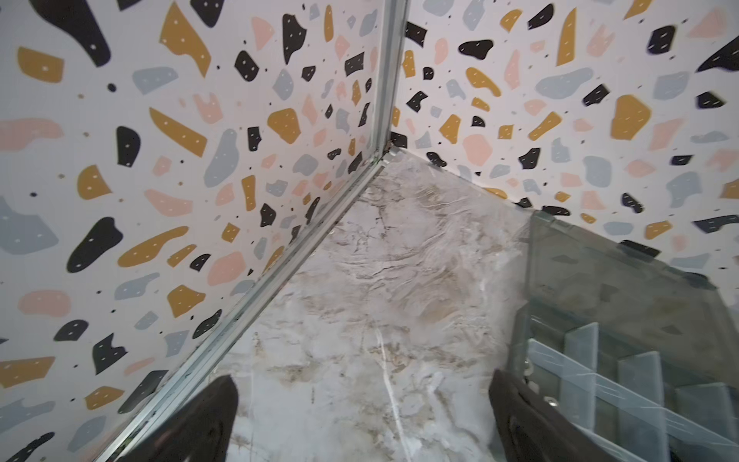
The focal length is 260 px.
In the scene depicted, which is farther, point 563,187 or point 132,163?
point 563,187

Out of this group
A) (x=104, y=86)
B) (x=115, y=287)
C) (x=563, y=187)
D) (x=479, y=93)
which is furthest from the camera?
(x=563, y=187)

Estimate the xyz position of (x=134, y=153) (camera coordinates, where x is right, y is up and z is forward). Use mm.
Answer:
(-195, 72, 219)

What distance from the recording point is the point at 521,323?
367 millimetres

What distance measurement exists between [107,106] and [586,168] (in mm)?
606

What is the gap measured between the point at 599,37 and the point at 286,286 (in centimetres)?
52.0

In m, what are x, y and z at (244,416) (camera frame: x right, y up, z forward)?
(-0.146, -0.196, 0.313)

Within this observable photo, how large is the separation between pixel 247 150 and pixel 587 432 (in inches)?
19.15

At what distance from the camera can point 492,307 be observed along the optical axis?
40.2 cm

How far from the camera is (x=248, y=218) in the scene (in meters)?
0.37

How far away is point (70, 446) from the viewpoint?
0.29 metres

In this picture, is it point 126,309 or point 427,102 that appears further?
point 427,102

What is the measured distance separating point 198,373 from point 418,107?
554mm

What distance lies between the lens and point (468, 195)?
0.52m

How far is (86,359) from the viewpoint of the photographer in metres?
0.26

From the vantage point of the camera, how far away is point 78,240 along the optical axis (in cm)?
21.2

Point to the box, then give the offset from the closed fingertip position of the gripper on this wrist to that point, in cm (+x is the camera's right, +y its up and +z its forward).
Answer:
[580, 360], offset (27.9, -9.0, 23.9)

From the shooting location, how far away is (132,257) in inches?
10.07
